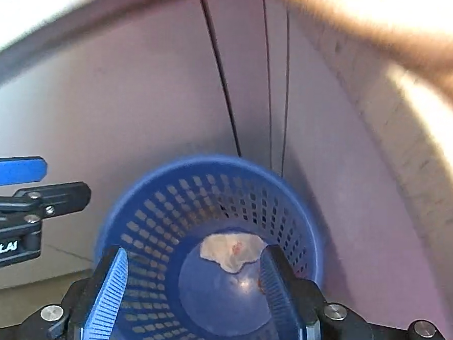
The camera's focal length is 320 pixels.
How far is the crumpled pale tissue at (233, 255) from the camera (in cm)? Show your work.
Real size: about 7.4 cm
Edges: (233, 233), (233, 274)
Apparent size = 274 - 233 = 41 px
Depth = focal length * real size / apparent size = 320 * 7.4 / 41 = 57.8 cm
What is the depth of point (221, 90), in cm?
33.1
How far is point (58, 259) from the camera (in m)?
0.729
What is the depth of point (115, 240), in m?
0.371
